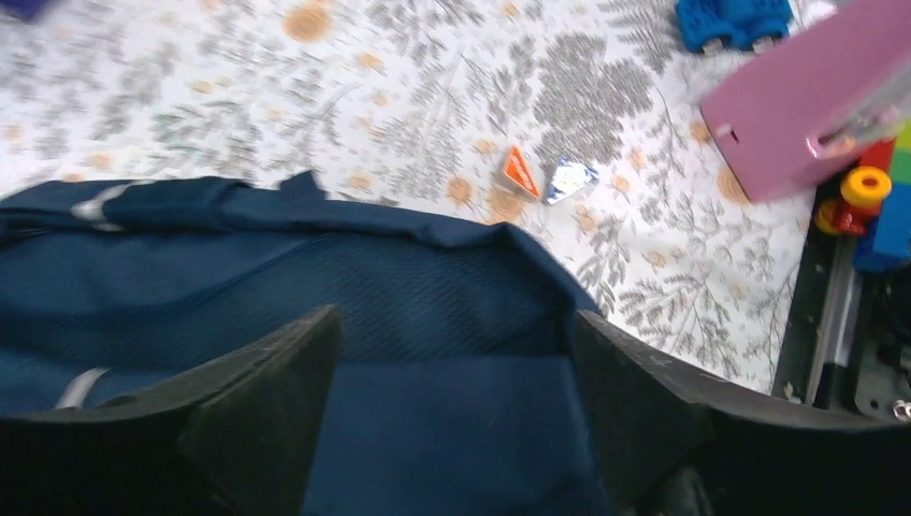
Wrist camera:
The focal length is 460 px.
(1) Check whether the blue toy car at pixel column 722, row 24 lies right of the TCP. (yes/no)
Solution: Yes.
(2) Distance the end effector must still advance to draw even with the blue toy car at pixel column 722, row 24? Round it. Reply in plain English.
Solution: Projected onto the approach axis, the distance from the fingertips to the blue toy car at pixel column 722, row 24 comes to 34 cm.
